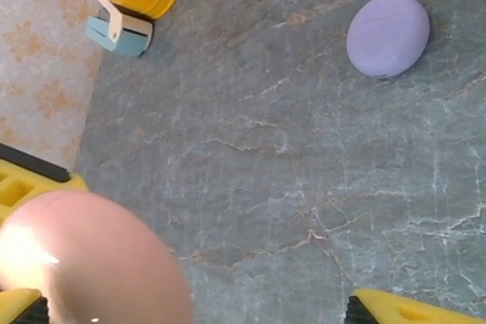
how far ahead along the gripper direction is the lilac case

19.7cm

